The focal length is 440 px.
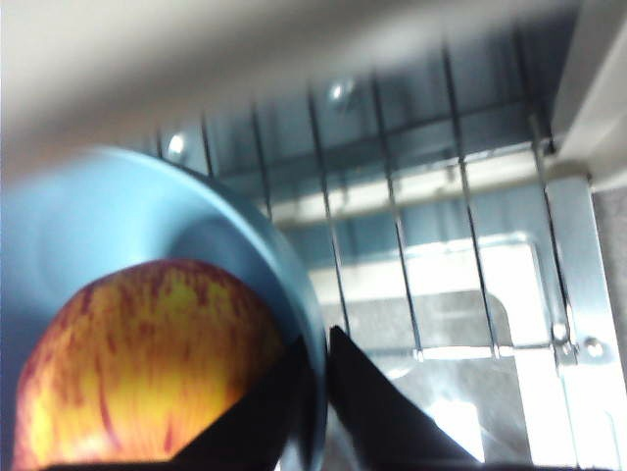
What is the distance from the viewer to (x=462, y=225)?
0.679ft

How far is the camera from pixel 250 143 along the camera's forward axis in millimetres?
240

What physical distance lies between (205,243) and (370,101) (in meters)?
0.123

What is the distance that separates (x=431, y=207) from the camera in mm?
212

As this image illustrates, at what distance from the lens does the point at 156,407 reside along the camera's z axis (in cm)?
8.6

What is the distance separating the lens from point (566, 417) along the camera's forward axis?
19.0 cm

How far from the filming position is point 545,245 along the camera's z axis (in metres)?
0.193

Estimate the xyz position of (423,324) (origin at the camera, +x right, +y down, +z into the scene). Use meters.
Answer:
(0.050, 0.044, 0.215)

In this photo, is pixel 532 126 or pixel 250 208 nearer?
pixel 250 208

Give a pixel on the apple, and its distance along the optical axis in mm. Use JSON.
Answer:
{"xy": [148, 377], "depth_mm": 89}

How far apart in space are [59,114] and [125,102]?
29 mm

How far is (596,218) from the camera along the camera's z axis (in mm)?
185

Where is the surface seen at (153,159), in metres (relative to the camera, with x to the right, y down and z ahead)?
(-0.035, -0.016, 0.092)

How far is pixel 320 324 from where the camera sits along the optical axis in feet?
0.344

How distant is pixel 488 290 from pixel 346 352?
12.2 cm

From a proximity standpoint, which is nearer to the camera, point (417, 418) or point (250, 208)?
point (417, 418)

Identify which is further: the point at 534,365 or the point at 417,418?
the point at 534,365

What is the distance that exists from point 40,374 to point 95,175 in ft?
0.176
